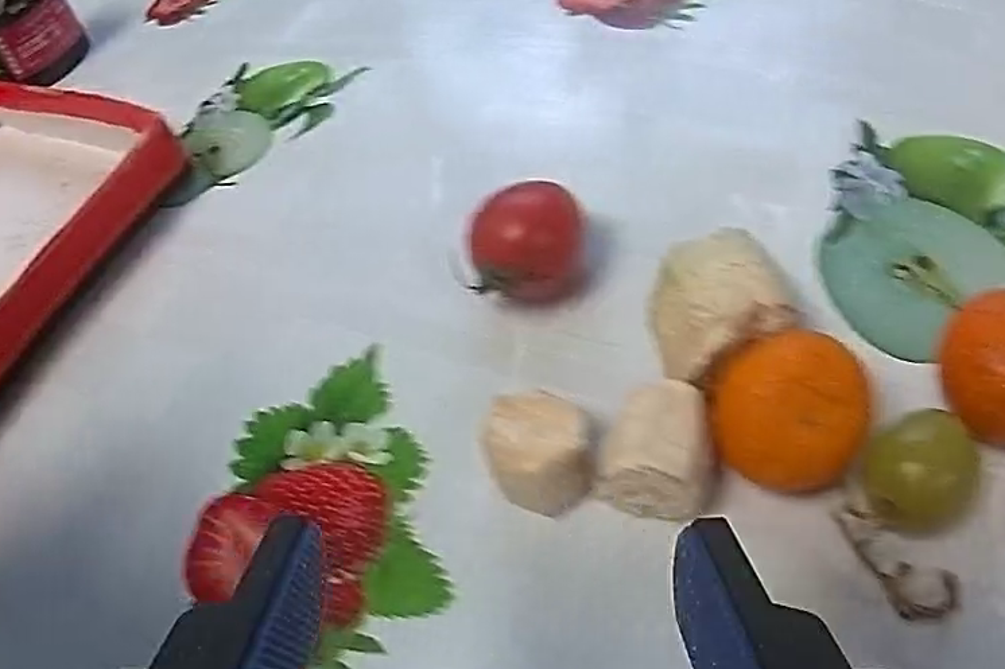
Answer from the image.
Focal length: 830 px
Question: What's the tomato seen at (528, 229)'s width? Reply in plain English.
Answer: It measures about 31 millimetres.

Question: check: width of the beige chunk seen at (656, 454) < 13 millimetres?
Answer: No

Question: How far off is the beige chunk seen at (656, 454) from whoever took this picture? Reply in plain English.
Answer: I'd estimate 169 millimetres.

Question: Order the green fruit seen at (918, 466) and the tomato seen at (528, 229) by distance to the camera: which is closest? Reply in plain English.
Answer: The green fruit.

